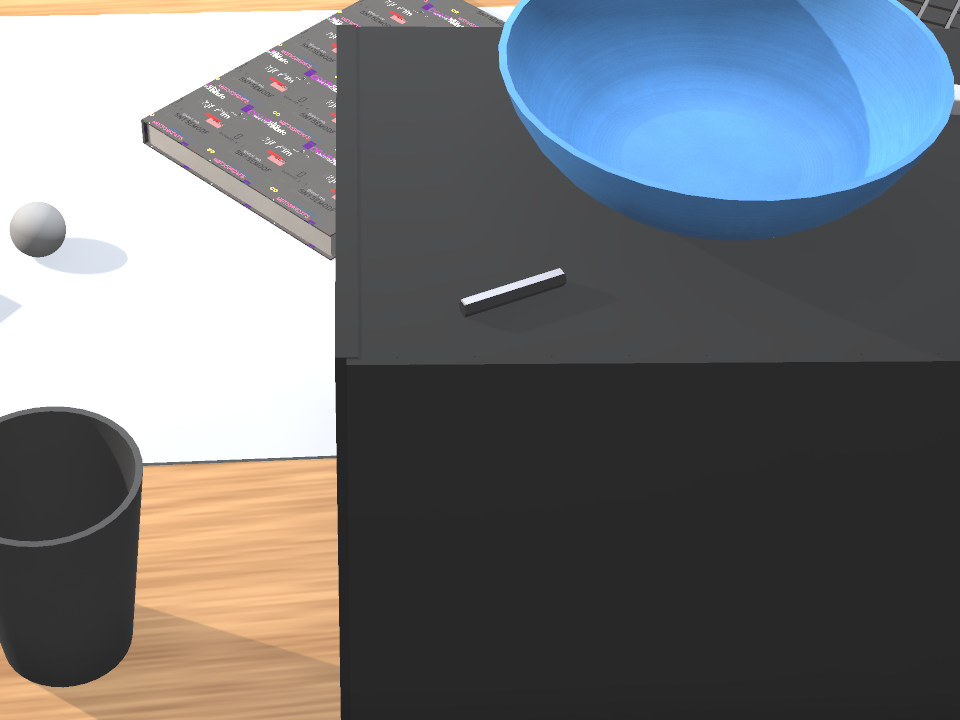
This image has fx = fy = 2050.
Is the bowl near column 728, row 105 in excess of 1 metre from the lens? True or false?
False.
Is the ball near column 37, row 229 less than 0.83 metres from the camera? True or false?
False.
distance camera the cup near column 79, row 574
(in meters)
0.836
Length of the straight line joining the bowl near column 728, row 105 and the ball near column 37, row 229, in meters?
0.415
Depth-wise, the surface at column 893, row 342 or the surface at column 326, row 563: which comes first?
surface at column 893, row 342
Identify the one closer to the camera: the surface at column 96, row 504 or the surface at column 387, row 398.
surface at column 387, row 398
Compare the depth of the surface at column 783, row 612 and the surface at column 16, row 33; which is closer to the camera?
surface at column 783, row 612
